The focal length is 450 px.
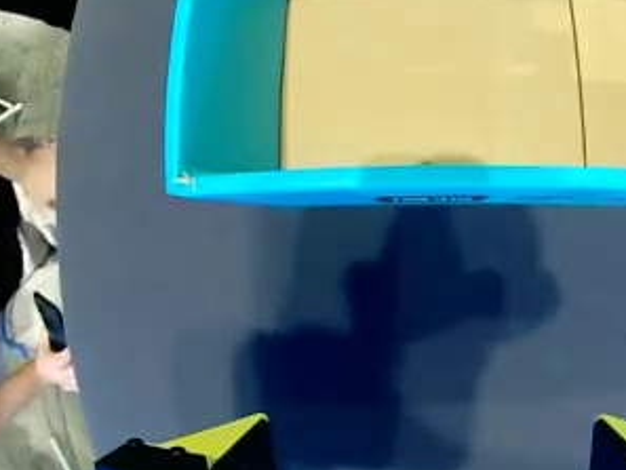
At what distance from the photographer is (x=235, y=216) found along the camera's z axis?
0.326 metres

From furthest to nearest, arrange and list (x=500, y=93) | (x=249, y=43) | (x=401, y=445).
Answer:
(x=401, y=445)
(x=500, y=93)
(x=249, y=43)

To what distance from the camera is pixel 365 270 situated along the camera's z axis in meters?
0.304

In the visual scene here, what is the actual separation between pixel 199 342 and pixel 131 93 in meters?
0.212

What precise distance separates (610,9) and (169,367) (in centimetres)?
44.8

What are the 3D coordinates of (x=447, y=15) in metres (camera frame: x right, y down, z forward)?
(0.086, -0.157, 0.278)

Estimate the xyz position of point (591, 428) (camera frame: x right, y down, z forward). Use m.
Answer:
(0.203, 0.150, 0.265)

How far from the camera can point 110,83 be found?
35.6cm

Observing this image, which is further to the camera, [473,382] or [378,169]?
[473,382]

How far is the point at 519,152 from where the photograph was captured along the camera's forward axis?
0.271 meters

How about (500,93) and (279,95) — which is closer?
(500,93)

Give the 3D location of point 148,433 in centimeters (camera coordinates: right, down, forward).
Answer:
(-16.1, 17.3, 36.2)

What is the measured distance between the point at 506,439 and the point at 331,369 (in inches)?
5.56

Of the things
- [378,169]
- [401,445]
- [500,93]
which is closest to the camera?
[378,169]

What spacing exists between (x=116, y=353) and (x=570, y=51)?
17.23 inches

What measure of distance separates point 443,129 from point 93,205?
11.68 inches

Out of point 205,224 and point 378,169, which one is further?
point 205,224

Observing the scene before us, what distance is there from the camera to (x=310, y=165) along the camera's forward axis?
30.5cm

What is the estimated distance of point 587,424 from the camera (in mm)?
266

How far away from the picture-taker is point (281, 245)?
0.318 meters

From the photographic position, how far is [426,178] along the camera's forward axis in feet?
0.508

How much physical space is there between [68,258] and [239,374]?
198mm

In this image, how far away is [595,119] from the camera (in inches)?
10.09
